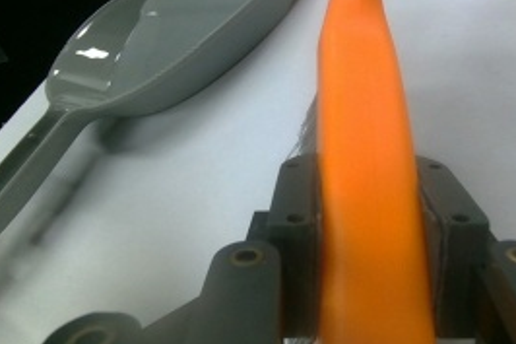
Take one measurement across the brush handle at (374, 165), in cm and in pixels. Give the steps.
Actual size ≈ 2.0 cm
Opposite edges: (319, 165), (414, 165)
Size in pixels = 414 - 319 = 95 px
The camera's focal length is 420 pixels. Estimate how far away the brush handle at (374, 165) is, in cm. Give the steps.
Depth = focal length * actual size / size in pixels = 420 * 2.0 / 95 = 8.8 cm
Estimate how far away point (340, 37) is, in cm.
9.9
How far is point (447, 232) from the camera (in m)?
0.07
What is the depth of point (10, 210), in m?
0.22
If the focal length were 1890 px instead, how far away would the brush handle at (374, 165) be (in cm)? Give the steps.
Depth = focal length * actual size / size in pixels = 1890 * 2.0 / 95 = 39.8 cm
